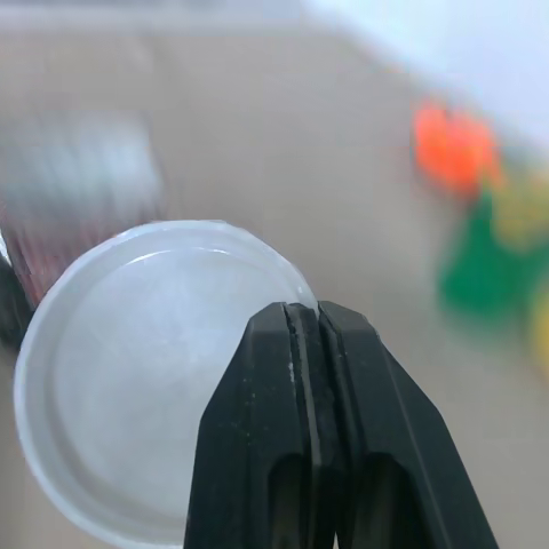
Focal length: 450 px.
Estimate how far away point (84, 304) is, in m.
0.110
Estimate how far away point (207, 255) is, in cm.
11.4
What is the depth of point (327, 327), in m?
0.078
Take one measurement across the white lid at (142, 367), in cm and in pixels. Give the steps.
Real span: about 7.2 cm
Edges: (62, 510), (223, 223)
Span in the image = sqrt((223 - 62)^2 + (510 - 223)^2) = 329 px
